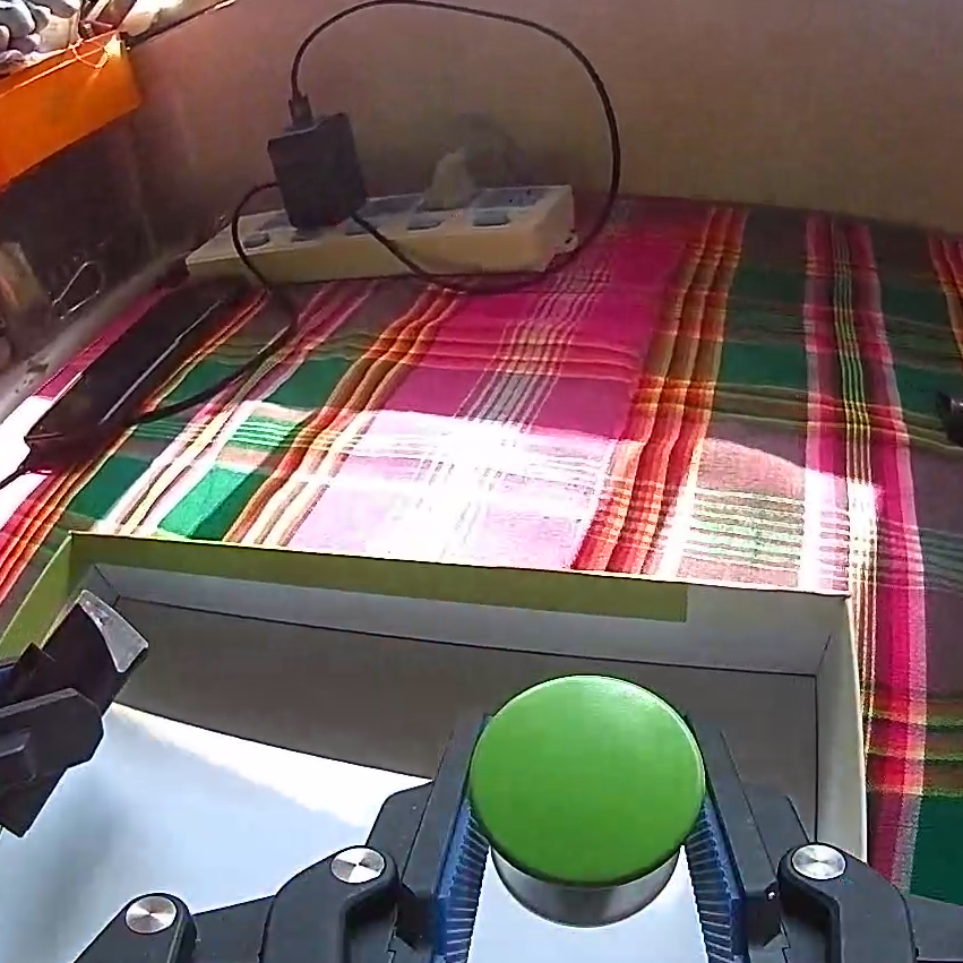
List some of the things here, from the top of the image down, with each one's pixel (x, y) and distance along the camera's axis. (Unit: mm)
1. black power adapter: [316, 165]; 351 mm
2. white power strip: [500, 230]; 337 mm

